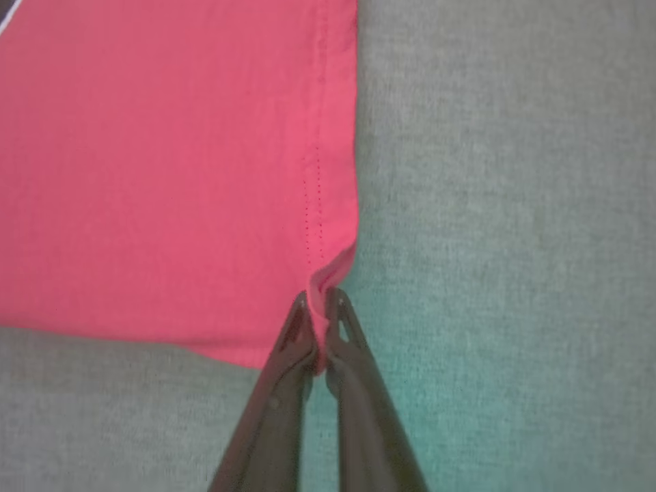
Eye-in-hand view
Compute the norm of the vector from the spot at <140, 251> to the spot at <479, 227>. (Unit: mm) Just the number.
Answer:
124
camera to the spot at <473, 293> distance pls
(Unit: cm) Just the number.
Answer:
12.5
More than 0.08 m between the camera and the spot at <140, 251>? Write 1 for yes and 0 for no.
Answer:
1
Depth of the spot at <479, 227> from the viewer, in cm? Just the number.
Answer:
12.9
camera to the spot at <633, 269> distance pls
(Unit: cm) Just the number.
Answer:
12.7
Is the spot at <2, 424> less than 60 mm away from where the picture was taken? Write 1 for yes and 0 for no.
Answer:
0
